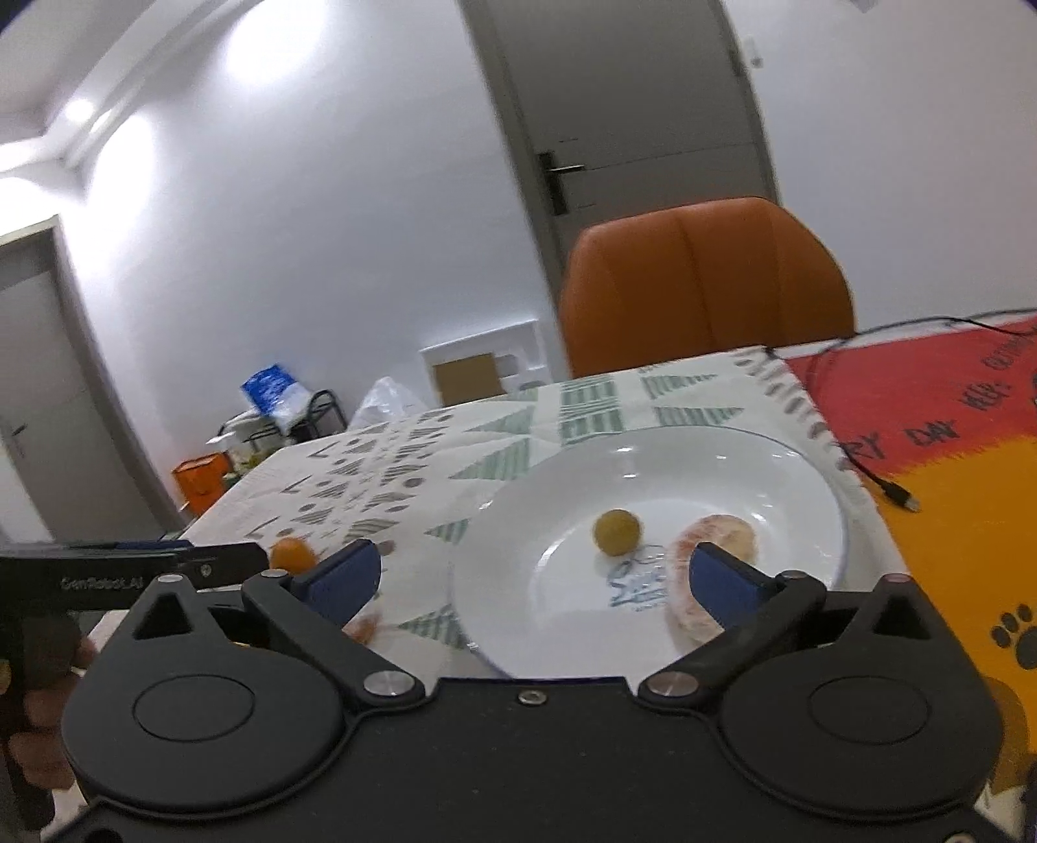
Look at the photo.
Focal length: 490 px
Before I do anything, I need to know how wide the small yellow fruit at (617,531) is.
About 2.8 cm.

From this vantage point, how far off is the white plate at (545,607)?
About 25.5 cm.

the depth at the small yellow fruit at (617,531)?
About 26.9 cm.

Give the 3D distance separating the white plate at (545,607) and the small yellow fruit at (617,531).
About 5.9 cm.

